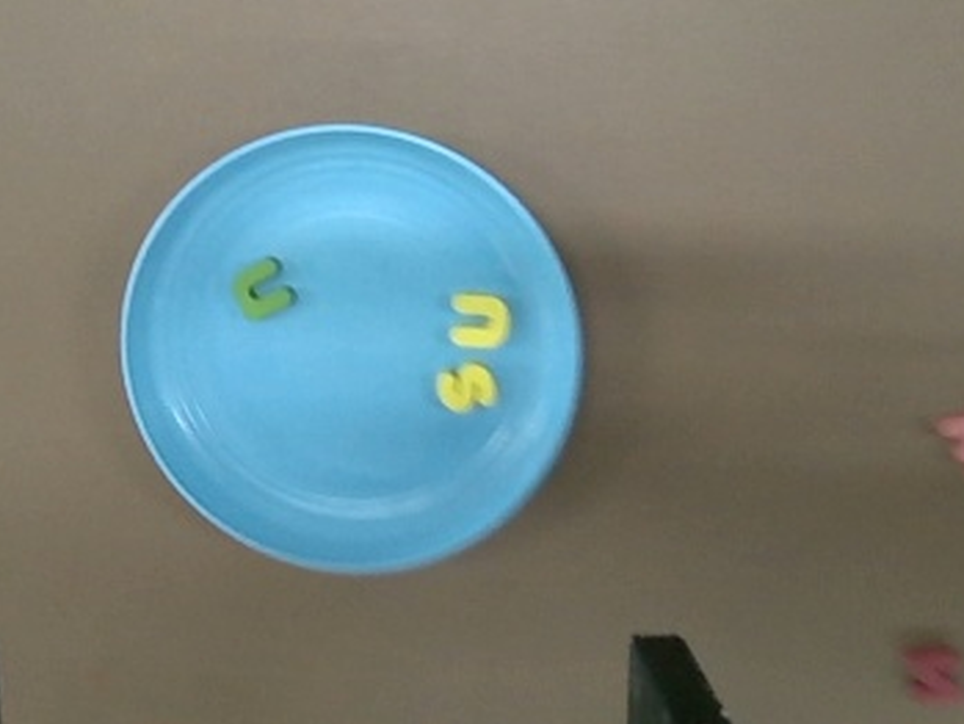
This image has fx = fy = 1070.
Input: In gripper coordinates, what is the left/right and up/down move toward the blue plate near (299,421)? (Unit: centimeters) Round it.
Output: left 3, down 4
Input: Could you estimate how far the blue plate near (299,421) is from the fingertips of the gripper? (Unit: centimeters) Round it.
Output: 32
